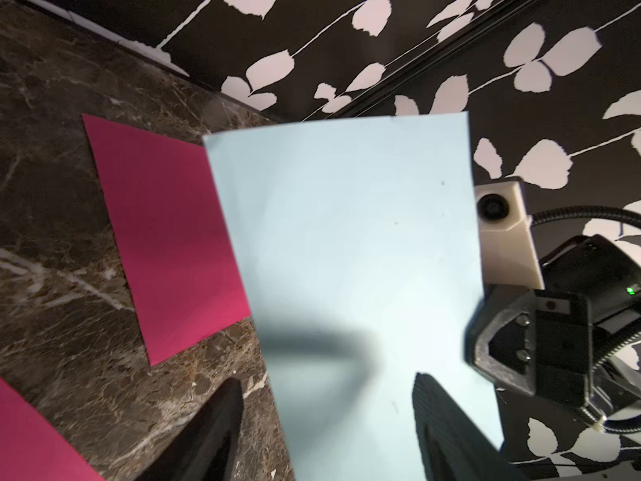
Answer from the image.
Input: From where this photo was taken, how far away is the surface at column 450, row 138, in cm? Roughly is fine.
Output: It's 11 centimetres away.
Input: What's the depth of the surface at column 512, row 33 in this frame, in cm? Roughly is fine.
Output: It's about 59 centimetres away.
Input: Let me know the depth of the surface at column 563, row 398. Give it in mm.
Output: The depth is 160 millimetres.
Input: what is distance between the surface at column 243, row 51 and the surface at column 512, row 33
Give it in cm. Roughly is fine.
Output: About 60 centimetres.
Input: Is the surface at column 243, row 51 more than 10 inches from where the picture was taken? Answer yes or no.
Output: yes
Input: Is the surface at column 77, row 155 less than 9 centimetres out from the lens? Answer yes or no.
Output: no
